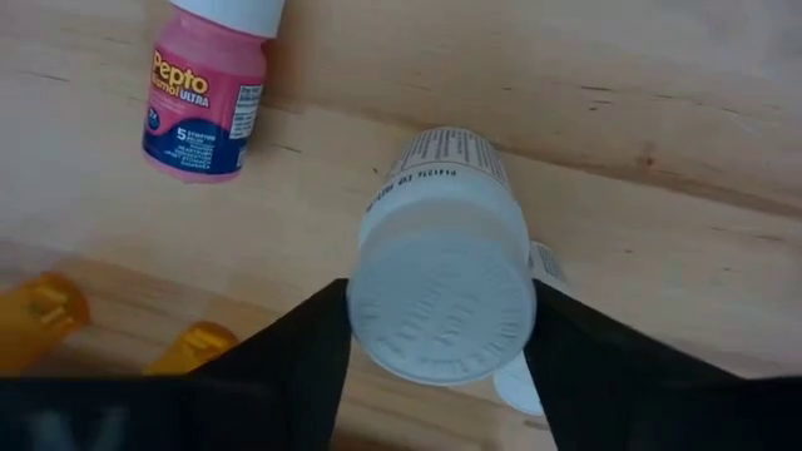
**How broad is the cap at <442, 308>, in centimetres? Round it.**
Somewhere near 4 centimetres.

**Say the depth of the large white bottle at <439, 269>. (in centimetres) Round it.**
Estimated at 9 centimetres.

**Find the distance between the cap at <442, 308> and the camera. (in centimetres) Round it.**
Maybe 9 centimetres.

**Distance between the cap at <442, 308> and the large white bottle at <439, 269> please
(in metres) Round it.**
Looks like 0.01 metres.

